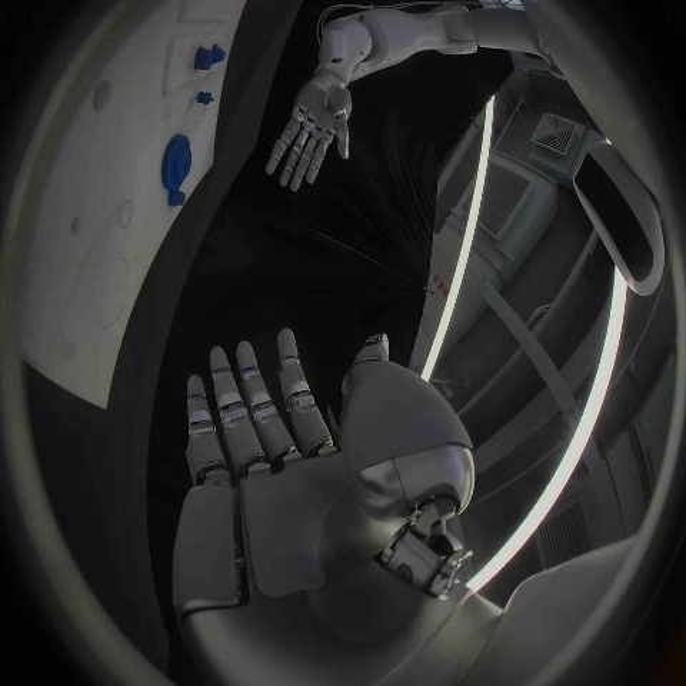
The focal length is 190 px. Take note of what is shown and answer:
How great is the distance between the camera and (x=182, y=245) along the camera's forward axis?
0.273 meters

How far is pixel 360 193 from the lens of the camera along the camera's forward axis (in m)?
0.848

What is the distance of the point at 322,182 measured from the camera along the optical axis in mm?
737

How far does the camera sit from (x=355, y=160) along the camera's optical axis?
750mm

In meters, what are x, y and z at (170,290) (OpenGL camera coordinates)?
(-0.311, 0.077, -0.273)

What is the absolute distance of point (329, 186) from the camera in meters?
0.762

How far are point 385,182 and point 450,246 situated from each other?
2.014 meters

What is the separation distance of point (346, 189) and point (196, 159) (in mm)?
753

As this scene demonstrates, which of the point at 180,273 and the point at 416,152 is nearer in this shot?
the point at 180,273

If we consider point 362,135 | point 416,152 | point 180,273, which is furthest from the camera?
point 416,152

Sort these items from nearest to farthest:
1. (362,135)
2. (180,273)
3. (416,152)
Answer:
1. (180,273)
2. (362,135)
3. (416,152)

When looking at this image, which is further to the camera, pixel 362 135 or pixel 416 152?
pixel 416 152

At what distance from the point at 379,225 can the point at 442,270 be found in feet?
6.056

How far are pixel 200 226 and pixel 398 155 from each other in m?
1.013

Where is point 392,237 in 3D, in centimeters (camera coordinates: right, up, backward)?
(31.9, 49.0, -103.8)

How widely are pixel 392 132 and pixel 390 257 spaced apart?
579 mm

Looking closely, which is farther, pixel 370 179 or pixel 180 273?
pixel 370 179

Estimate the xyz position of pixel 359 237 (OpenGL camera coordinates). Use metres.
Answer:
(0.113, 0.436, -0.945)

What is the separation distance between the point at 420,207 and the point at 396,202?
0.867ft

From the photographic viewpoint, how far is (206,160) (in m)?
0.241

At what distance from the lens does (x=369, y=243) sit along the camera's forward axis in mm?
985

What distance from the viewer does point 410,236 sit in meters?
1.089

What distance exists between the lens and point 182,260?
293 mm
